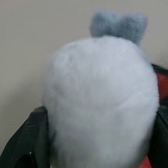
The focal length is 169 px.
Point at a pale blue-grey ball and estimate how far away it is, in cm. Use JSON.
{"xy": [100, 109], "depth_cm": 6.9}
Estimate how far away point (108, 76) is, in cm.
7.0
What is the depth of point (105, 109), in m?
0.069
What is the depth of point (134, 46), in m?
0.082
